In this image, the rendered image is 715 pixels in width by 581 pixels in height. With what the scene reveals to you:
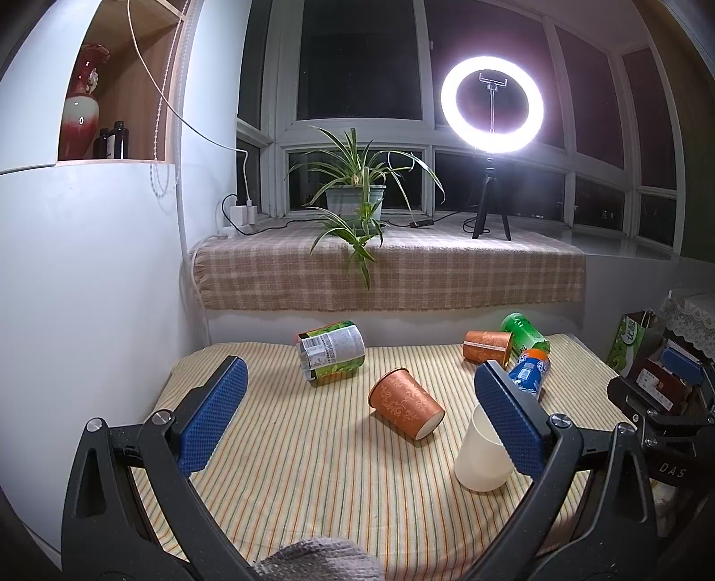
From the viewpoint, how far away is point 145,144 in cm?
40.9

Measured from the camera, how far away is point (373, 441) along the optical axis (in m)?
0.310

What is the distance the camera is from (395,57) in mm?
1010

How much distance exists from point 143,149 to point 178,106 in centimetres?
12.1

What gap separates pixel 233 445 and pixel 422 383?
30.5cm

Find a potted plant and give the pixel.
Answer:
(358, 200)

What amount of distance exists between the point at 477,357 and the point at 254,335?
1.523 ft

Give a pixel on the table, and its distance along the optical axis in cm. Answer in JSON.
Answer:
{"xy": [313, 469], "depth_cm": 26.6}

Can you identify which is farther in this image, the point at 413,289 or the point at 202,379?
the point at 413,289

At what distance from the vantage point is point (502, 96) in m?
0.492

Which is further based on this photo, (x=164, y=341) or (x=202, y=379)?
(x=164, y=341)

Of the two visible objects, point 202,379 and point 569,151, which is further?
point 569,151

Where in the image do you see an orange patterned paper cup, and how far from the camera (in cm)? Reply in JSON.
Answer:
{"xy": [405, 402], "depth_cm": 31.0}

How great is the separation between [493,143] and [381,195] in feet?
1.022

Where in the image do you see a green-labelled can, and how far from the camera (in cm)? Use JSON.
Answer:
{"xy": [331, 353], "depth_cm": 41.2}

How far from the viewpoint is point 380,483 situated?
247 mm

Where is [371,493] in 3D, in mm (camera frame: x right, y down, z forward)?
(15, 229, 234)

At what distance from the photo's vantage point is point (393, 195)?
4.124 ft

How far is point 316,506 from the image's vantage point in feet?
0.712

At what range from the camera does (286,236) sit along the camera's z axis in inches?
24.81

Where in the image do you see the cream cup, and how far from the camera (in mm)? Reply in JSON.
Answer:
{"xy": [481, 452], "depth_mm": 206}

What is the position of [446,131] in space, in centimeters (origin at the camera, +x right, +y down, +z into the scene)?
(41.5, -71.3, 111.2)
